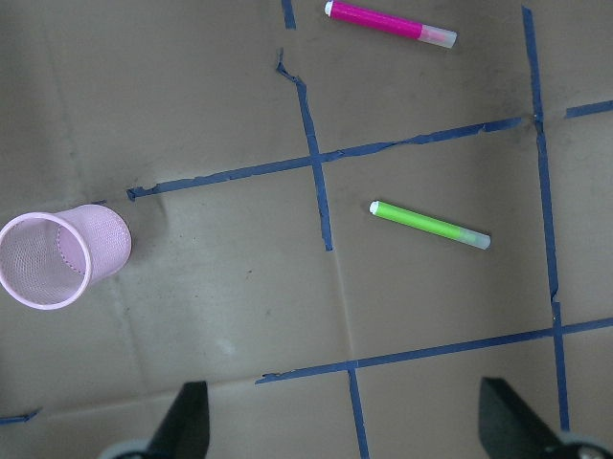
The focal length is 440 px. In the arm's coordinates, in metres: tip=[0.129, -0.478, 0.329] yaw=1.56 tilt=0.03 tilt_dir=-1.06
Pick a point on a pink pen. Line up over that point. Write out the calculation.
Pink pen: pixel (397, 26)
Spot straight below the gripper: (328, 249)
Gap right in the image ≈ 0.071 m
Gap up in the image ≈ 0.229 m
Image right, in the arm's axes = (cos(yaw), sin(yaw)) = (cos(1.56), sin(1.56)) = (0.011, 1.000)
Image up, in the arm's axes = (-sin(yaw), cos(yaw)) = (-1.000, 0.011)
Move = gap right × image right + gap up × image up = 0.071 × (0.011, 1.000) + 0.229 × (-1.000, 0.011) = (-0.228, 0.074) m
Target = tip + move = (0.129, -0.478) + (-0.228, 0.074) = (-0.099, -0.404) m
Distance to move = √((-0.228)² + 0.074²) = 0.240 m
Lined up already (within 0.02 m)? 0.240 ≥ 0.02, so no
